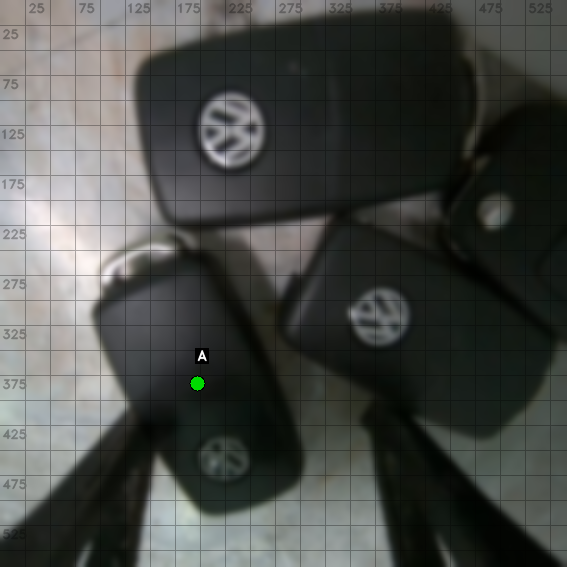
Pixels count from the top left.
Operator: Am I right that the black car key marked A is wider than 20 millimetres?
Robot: yes
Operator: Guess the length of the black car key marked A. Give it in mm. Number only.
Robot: 64
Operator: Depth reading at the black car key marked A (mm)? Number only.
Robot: 77
